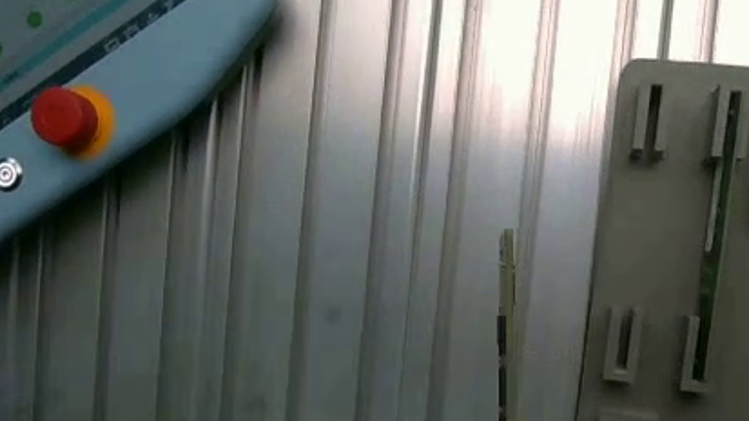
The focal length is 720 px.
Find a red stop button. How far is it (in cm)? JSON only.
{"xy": [62, 115], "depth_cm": 34.9}
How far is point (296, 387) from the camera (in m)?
0.395
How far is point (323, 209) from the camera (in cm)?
39.0
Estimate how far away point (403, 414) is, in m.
0.386
